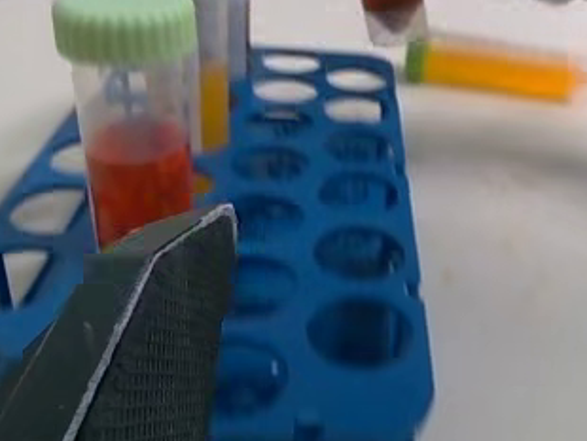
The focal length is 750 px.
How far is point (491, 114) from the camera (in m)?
0.430
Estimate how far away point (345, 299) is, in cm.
20.4
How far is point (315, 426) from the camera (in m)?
0.166
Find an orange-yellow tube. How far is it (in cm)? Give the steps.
Pixel: (464, 63)
Edge pixels: (407, 55), (585, 81)
Size in pixels = √((585 - 407)² + (81 - 55)²) = 180 px
Real size ≈ 11.0 cm
Distance = focal length · real size / size in pixels = 750 · 11.0 / 180 = 45.8 cm
